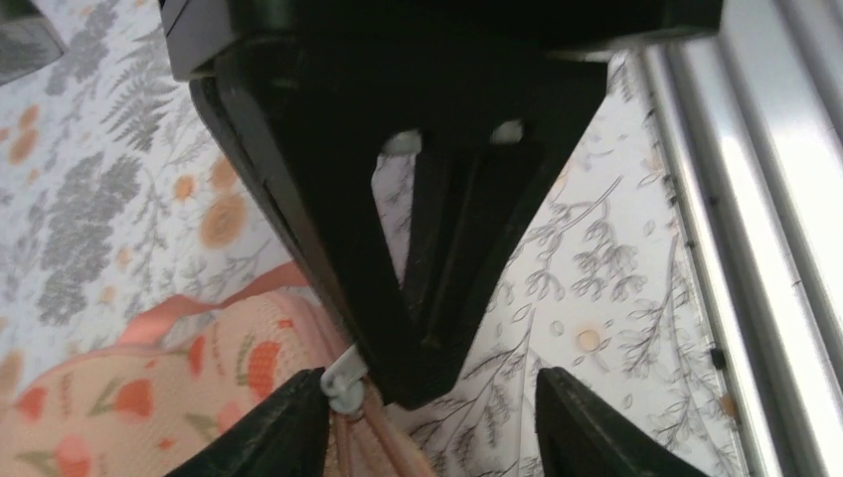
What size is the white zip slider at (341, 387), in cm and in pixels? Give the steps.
Physical size ≈ 1.3 cm
Edges: (339, 411), (347, 349)
Apparent size = √((347 - 339)² + (411 - 349)²) = 63 px
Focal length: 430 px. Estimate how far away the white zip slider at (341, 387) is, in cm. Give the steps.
Depth = focal length · physical size / apparent size = 430 · 1.3 / 63 = 8.9 cm
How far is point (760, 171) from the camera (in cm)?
18.4
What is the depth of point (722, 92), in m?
0.20
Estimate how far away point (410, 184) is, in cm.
24.7
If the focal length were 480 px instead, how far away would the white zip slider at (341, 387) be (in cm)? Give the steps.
Depth = focal length · physical size / apparent size = 480 · 1.3 / 63 = 9.9 cm
